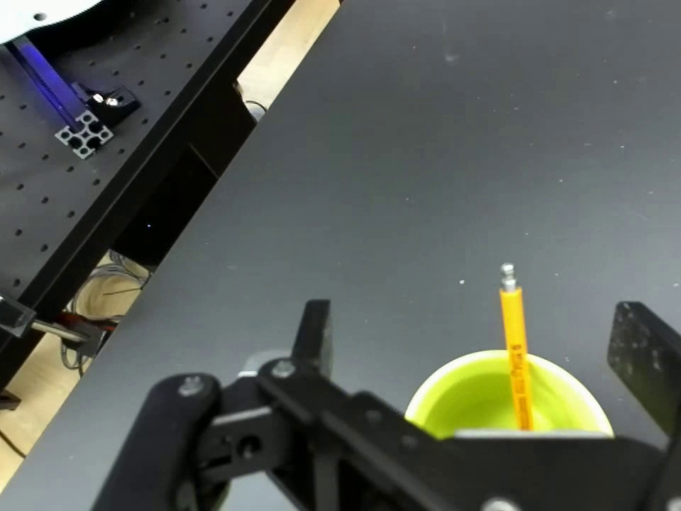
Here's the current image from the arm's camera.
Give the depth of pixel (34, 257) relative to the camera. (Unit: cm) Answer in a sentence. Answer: Pixel (34, 257) appears at a camera distance of 39.4 cm.
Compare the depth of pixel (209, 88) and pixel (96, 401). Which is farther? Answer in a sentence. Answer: Between pixel (96, 401) and pixel (209, 88), the one that lies farther from the camera is pixel (209, 88).
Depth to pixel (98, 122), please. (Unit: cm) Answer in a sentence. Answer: The distance between the lens and pixel (98, 122) is 41.1 cm.
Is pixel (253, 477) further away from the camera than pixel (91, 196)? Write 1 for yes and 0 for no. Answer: 0
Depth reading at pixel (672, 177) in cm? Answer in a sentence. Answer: The scene depth at pixel (672, 177) is 33.6 cm.
